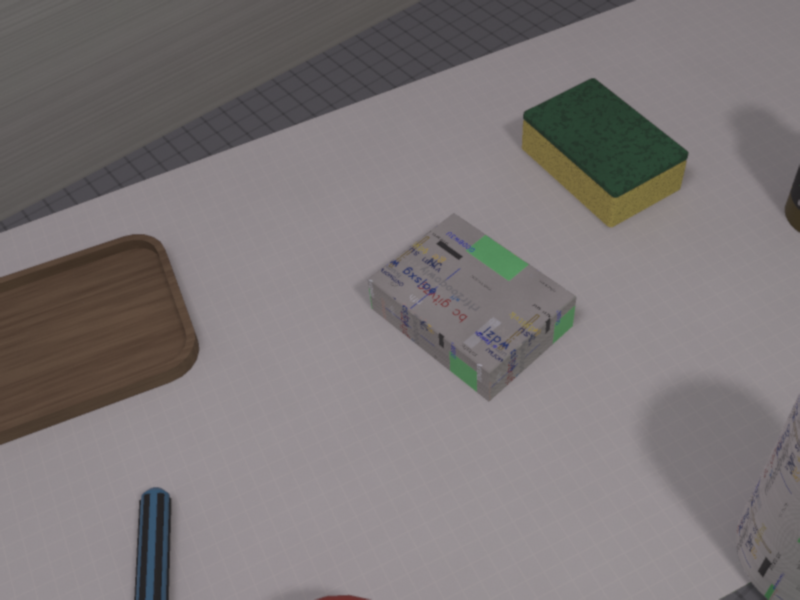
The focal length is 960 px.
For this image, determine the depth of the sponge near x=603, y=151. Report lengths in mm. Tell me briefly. I'd estimate 575 millimeters.
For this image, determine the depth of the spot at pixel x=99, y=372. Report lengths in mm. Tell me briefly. I'd estimate 533 millimeters.
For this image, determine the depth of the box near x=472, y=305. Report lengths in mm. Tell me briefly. I'd estimate 514 millimeters.
